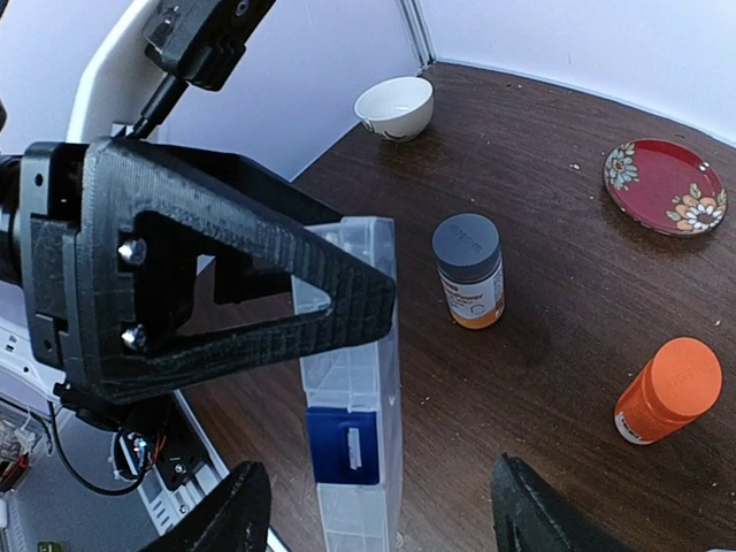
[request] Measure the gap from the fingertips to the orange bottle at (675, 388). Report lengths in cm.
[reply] roughly 20.0 centimeters
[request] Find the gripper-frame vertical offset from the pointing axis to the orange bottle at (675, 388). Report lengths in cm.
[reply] 4.8 centimeters down
